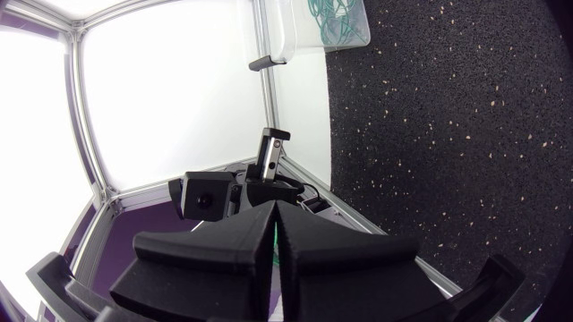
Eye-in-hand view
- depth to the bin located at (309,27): 22.0 centimeters
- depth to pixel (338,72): 38.5 centimeters
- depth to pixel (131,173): 65.3 centimeters
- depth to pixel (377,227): 37.6 centimeters
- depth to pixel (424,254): 25.8 centimeters
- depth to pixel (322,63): 44.4 centimeters
